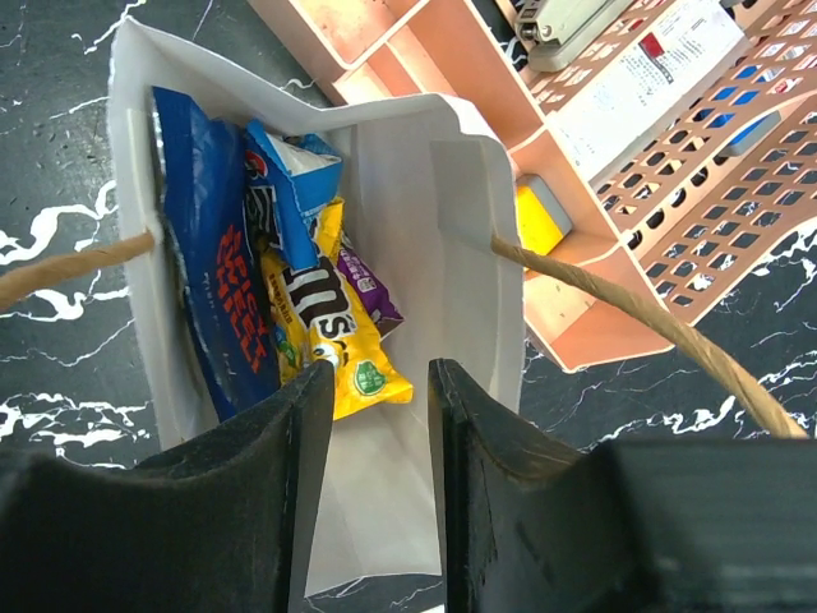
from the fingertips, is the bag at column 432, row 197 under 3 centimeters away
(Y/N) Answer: N.
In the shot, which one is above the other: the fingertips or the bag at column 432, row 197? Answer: The bag at column 432, row 197.
